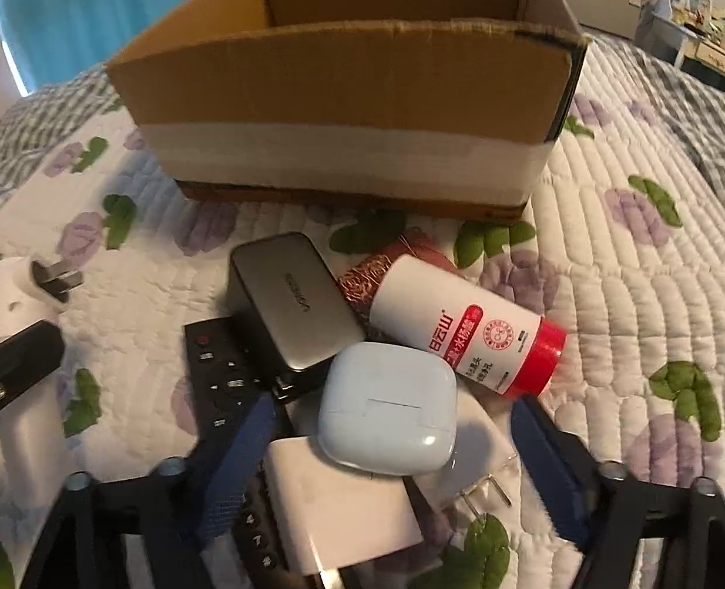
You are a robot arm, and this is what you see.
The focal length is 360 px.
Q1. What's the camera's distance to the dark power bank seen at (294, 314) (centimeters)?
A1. 14.0

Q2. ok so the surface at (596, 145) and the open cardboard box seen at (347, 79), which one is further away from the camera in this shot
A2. surface at (596, 145)

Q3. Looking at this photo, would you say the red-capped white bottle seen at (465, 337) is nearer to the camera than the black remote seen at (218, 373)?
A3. yes

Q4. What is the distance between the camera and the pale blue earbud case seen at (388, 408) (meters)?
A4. 0.112

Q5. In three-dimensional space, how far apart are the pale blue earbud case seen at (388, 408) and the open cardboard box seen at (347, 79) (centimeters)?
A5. 11.2

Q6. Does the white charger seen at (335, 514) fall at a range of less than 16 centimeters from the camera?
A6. yes

